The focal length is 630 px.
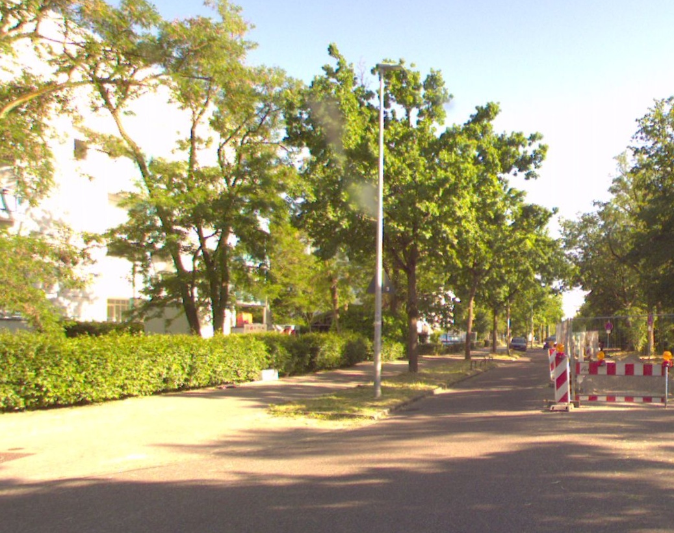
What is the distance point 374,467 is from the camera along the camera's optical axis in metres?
7.92

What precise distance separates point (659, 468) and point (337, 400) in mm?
10190

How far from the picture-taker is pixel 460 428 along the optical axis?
10776 millimetres

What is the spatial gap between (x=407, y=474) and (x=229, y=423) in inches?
252

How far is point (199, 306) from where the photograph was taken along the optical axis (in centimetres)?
3137

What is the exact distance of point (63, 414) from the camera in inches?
592

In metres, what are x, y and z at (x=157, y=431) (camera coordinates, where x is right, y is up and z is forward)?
(-2.93, -2.90, 12.37)

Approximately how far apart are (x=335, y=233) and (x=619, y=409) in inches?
584

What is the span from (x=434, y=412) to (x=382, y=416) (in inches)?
44.7

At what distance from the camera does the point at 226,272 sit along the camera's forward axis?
27957 mm

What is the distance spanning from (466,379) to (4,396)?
14816mm

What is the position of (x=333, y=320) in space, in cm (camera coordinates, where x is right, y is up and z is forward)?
(10, -318, 3937)

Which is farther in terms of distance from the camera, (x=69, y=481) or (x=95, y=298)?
(x=95, y=298)

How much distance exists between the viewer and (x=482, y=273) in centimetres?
3659

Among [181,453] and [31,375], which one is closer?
[181,453]

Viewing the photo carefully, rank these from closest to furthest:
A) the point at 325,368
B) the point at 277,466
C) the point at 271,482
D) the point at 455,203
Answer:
1. the point at 271,482
2. the point at 277,466
3. the point at 455,203
4. the point at 325,368

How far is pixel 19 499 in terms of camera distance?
25.3 ft

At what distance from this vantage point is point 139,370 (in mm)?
17180

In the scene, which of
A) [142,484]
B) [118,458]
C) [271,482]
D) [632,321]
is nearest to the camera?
[271,482]

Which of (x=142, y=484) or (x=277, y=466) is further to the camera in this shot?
(x=277, y=466)

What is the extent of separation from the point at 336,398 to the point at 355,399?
22.6 inches

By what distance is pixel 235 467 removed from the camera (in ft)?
29.4

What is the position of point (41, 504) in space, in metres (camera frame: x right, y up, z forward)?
(-2.78, -2.38, 7.35)
